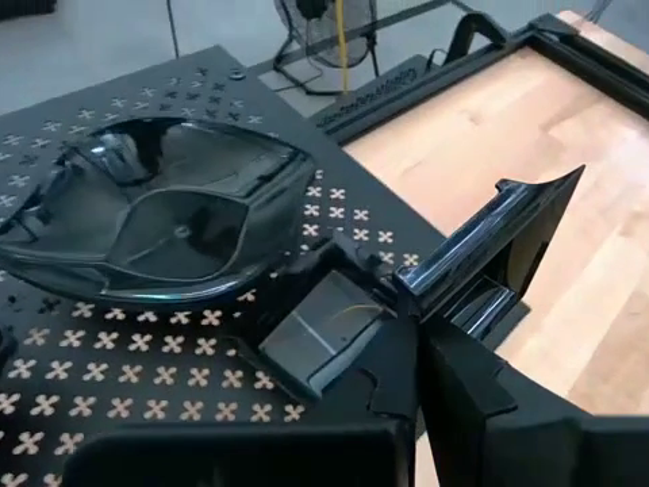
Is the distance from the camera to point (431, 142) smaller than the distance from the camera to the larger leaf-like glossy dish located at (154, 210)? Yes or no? No
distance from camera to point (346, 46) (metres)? 1.619 metres
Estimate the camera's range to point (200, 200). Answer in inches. 6.4 inches
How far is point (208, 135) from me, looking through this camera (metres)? 0.172 metres
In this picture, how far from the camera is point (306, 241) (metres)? 0.190 metres
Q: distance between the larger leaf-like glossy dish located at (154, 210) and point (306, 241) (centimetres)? 6.0 centimetres
